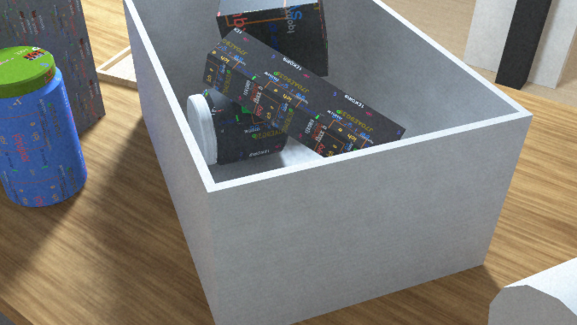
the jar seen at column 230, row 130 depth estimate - 60.8 cm
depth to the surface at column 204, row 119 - 60.4 cm
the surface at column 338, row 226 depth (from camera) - 44.0 cm
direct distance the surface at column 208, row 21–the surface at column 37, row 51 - 21.8 cm
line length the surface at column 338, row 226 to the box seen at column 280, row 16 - 23.8 cm
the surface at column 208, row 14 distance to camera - 69.9 cm
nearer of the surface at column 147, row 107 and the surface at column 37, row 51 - the surface at column 37, row 51
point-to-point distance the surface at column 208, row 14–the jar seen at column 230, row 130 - 17.8 cm
